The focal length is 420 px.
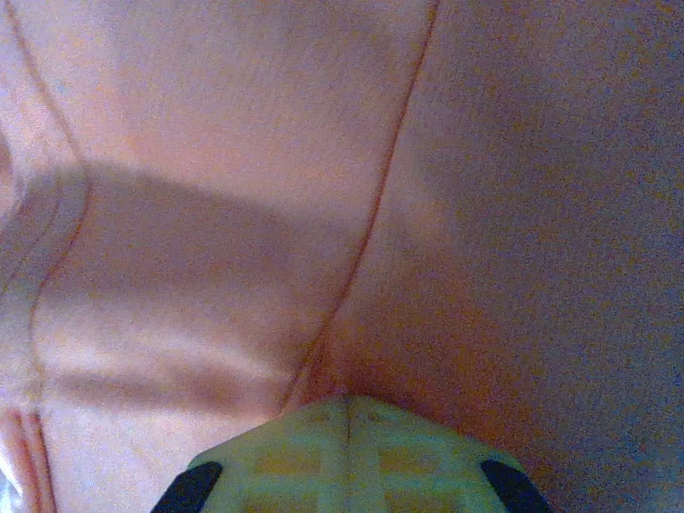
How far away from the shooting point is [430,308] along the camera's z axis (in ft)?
0.276

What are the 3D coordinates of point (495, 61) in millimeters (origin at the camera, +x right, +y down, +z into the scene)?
(24, -32, 67)

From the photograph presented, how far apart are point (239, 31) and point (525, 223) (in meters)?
0.066

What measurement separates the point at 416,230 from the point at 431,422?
0.035 metres

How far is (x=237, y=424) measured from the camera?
11.3cm

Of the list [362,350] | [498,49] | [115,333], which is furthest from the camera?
[115,333]

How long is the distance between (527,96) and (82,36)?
102 millimetres

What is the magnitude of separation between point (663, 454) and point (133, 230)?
12.7cm

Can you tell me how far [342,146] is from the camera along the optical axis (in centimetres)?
8.1

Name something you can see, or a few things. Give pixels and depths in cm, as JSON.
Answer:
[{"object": "orange t-shirt", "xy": [268, 160], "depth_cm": 8.9}]

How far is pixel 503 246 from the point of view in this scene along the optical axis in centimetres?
7.4

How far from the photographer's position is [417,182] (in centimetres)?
7.7

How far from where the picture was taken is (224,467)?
0.062 metres

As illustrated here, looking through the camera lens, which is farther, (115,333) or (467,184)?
(115,333)

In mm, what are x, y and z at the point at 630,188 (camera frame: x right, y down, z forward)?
(44, -11, 64)

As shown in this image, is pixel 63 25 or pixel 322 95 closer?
pixel 322 95

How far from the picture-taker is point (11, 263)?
12.5cm

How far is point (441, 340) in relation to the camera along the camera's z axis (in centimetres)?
8.5
